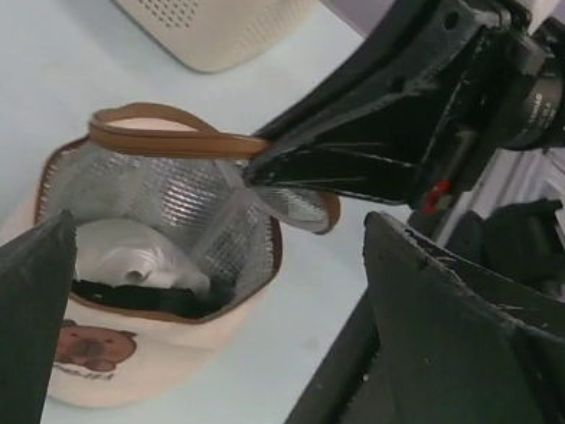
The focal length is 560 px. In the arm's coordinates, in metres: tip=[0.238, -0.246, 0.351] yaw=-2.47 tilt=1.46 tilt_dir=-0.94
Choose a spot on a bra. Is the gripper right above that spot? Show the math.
Bra: at (126, 261)
Spot straight below the gripper: (68, 419)
Gap right in the picture: about 0.009 m
Gap up in the picture: about 0.072 m
Picture right, in the arm's axes = (cos(yaw), sin(yaw)) = (cos(-2.47), sin(-2.47)) = (-0.783, -0.622)
Picture up, in the arm's axes = (-sin(yaw), cos(yaw)) = (0.622, -0.783)
Move = gap right * picture right + gap up * picture up = 0.009 * (-0.783, -0.622) + 0.072 * (0.622, -0.783) = (0.038, -0.062) m
Target = tip + move = (0.238, -0.246) + (0.038, -0.062) = (0.276, -0.308) m
Distance to move = sqrt(0.038^2 + (-0.062)^2) = 0.073 m
Lined up (within 0.02 m)? 0.073 >= 0.02, so no
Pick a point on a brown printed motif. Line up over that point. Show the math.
Brown printed motif: at (92, 348)
Spot straight below the gripper: (68, 419)
Gap right in the picture: about 0.000 m
Gap up in the picture: about 0.028 m
Picture right, in the arm's axes = (cos(yaw), sin(yaw)) = (cos(-2.47), sin(-2.47)) = (-0.783, -0.622)
Picture up, in the arm's axes = (-sin(yaw), cos(yaw)) = (0.622, -0.783)
Move = gap right * picture right + gap up * picture up = 0.000 * (-0.783, -0.622) + 0.028 * (0.622, -0.783) = (0.017, -0.022) m
Target = tip + move = (0.238, -0.246) + (0.017, -0.022) = (0.255, -0.268) m
Distance to move = sqrt(0.017^2 + (-0.022)^2) = 0.028 m
Lined up already (within 0.02 m)? 0.028 >= 0.02, so no
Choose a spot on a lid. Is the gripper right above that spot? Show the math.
Lid: at (190, 140)
Spot straight below the gripper: (68, 419)
Gap right in the picture: about 0.013 m
Gap up in the picture: about 0.082 m
Picture right, in the arm's axes = (cos(yaw), sin(yaw)) = (cos(-2.47), sin(-2.47)) = (-0.783, -0.622)
Picture up, in the arm's axes = (-sin(yaw), cos(yaw)) = (0.622, -0.783)
Move = gap right * picture right + gap up * picture up = 0.013 * (-0.783, -0.622) + 0.082 * (0.622, -0.783) = (0.041, -0.072) m
Target = tip + move = (0.238, -0.246) + (0.041, -0.072) = (0.279, -0.318) m
Distance to move = sqrt(0.041^2 + (-0.072)^2) = 0.083 m
Lined up (within 0.02 m)? 0.083 >= 0.02, so no
